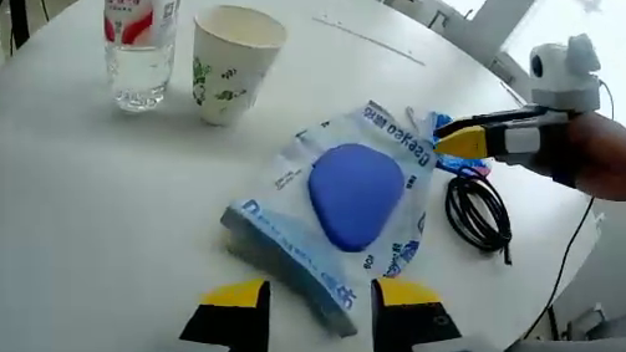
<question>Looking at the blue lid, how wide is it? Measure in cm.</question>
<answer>6.9</answer>
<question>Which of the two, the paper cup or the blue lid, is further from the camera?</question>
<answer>blue lid</answer>
